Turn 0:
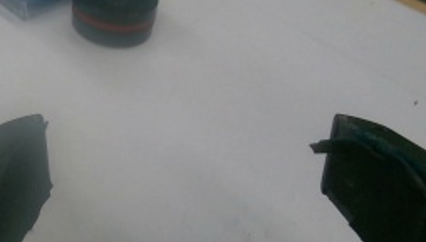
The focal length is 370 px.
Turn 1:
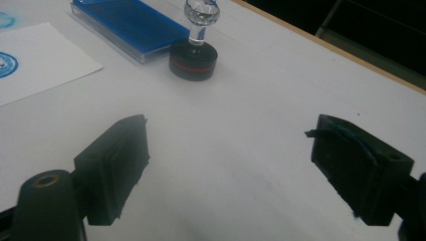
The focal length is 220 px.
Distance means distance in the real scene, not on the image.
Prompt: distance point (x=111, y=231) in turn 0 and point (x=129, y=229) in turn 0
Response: 7 mm

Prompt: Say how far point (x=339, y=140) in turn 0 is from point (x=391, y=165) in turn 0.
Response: 15 mm

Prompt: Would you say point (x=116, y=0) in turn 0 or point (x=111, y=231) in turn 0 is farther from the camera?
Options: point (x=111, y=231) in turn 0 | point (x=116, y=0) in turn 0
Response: point (x=116, y=0) in turn 0

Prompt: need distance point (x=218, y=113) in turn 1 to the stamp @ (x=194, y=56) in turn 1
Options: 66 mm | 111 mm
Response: 66 mm

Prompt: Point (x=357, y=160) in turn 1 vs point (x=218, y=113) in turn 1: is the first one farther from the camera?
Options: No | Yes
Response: No

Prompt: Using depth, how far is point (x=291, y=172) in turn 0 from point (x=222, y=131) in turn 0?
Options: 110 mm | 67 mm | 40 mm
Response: 40 mm

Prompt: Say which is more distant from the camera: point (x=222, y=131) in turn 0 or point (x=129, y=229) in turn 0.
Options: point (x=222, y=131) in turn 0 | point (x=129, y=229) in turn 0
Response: point (x=222, y=131) in turn 0

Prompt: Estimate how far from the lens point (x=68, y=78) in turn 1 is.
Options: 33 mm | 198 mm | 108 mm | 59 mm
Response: 198 mm

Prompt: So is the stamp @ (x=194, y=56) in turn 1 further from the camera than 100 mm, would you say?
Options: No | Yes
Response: Yes

